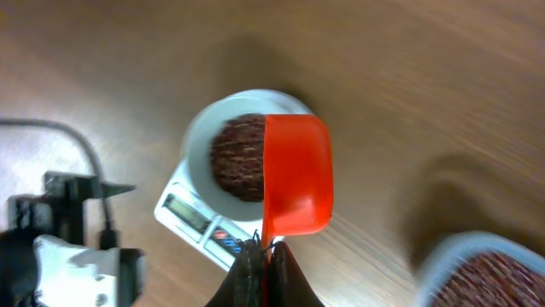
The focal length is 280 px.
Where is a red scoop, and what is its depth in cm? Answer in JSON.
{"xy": [297, 178], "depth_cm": 9.3}
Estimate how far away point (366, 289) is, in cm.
33.5
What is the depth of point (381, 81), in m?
0.315
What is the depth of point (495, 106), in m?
0.296
